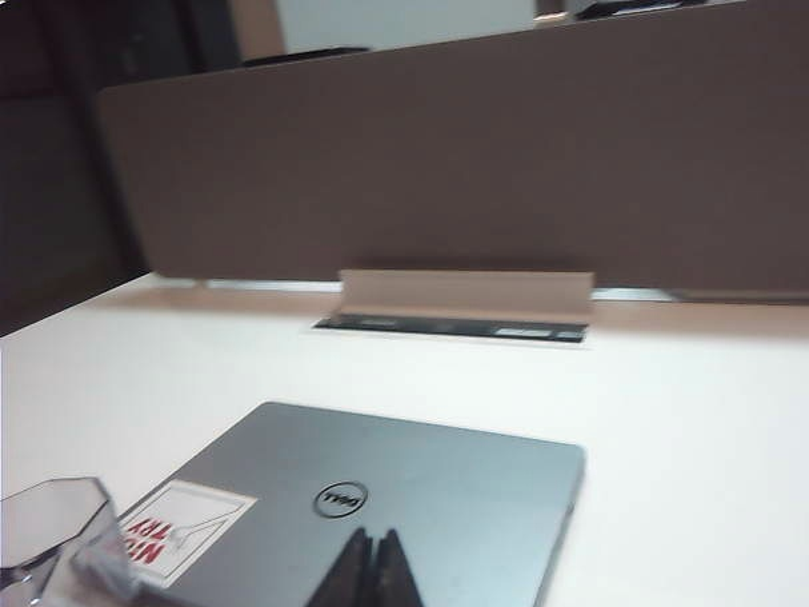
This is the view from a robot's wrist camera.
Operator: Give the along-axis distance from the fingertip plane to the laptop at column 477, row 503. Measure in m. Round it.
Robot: 0.24 metres
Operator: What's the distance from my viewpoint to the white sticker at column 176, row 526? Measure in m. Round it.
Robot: 0.45 metres
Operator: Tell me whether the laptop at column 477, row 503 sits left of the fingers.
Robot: no
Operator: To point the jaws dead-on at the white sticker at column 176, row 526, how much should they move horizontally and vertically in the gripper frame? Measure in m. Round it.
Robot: 0.19 metres left, 0.28 metres down
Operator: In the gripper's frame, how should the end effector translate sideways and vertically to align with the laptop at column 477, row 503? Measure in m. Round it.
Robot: 0.04 metres right, 0.26 metres down
